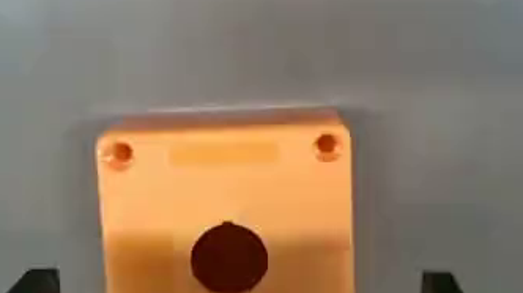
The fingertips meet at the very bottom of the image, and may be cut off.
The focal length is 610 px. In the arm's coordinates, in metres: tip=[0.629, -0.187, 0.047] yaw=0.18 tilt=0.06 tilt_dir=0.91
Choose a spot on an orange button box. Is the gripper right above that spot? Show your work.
Orange button box: at (224, 249)
Spot straight below the gripper: (246, 253)
Gap right in the picture ≈ -0.007 m
Gap up in the picture ≈ 0.001 m
Picture right, in the arm's axes = (cos(yaw), sin(yaw)) = (cos(0.18), sin(0.18)) = (0.984, 0.179)
Picture up, in the arm's axes = (-sin(yaw), cos(yaw)) = (-0.179, 0.984)
Move = gap right · picture right + gap up · picture up = -0.007 · (0.984, 0.179) + 0.001 · (-0.179, 0.984) = (-0.007, 0.000) m
Goal = tip + move = (0.629, -0.187) + (-0.007, 0.000) = (0.622, -0.187) m
Distance to move = √((-0.007)² + 0.000²) = 0.007 m
Lined up (within 0.02 m)? 0.007 < 0.02, so yes
